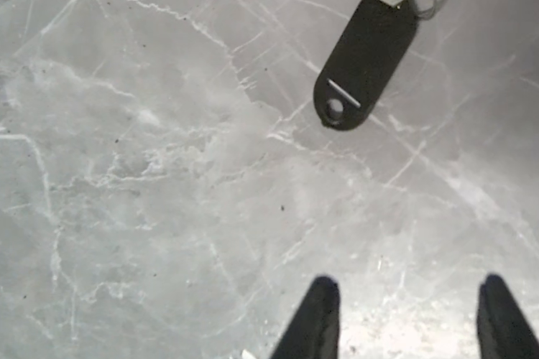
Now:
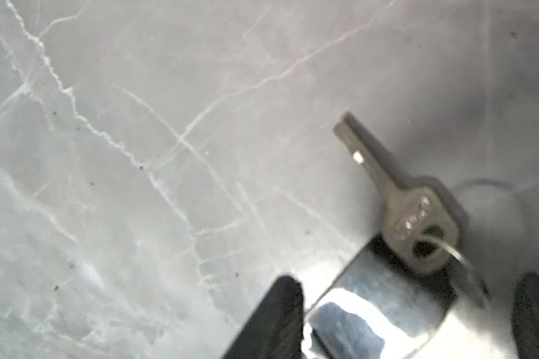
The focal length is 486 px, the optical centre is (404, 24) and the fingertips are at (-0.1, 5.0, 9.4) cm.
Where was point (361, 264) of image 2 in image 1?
[355, 21]
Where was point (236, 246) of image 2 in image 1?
[263, 49]
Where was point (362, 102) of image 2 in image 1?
out of view
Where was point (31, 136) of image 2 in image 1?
[88, 28]
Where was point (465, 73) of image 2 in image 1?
out of view
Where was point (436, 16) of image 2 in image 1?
out of view
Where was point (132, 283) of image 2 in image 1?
[182, 109]
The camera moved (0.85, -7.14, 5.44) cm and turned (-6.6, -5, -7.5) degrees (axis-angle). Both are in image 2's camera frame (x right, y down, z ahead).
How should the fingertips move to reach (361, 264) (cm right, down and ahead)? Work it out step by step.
Match in image 1: (355, 21)
Lens distortion: small
Corrected for the turn = (355, 21) rotated by (6.6, 5, 7.5) degrees = (402, -39)
Shift in y = -39 - 264 = -303 px
Pixels from centre = -39 - 24 = -63 px
Depth = (focal length · move down - pixels from centre · move ahead) / shift = (486 · (-7.14) - (-63) · 5.44) / (-303) = (-3470.04 - (-342.72)) / (-303) = -3127.32 / (-303) = 10.3 cm
Right of the camera ≈ -0.9 cm
Down from the camera ≈ 4.8 cm
Offset = (right, down, depth) - fingertips = (-0.9, 4.8, 10.3) - (-0.1, 5.0, 9.4) = (-0.8, -0.2, 0.9) cm
Between the fingers? maybe
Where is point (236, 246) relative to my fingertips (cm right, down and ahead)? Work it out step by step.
Match in image 1: (263, 49)
Lens distortion: small
Corrected for the turn = (263, 49) rotated by (6.6, 5, 7.5) degrees = (309, -22)
Shift in y = -22 - 246 = -268 px
Pixels from centre = -22 - 24 = -46 px
Depth = (focal length · move down - pixels from centre · move ahead) / shift = (486 · (-7.14) - (-46) · 5.44) / (-268) = (-3470.04 - (-250.24)) / (-268) = -3219.8 / (-268) = 12.0 cm
Right of the camera ≈ -4.2 cm
Down from the camera ≈ 5.2 cm
Offset = (right, down, depth) - fingertips = (-4.2, 5.2, 12.0) - (-0.1, 5.0, 9.4) = (-4.1, 0.2, 2.6) cm
Between the fingers? no
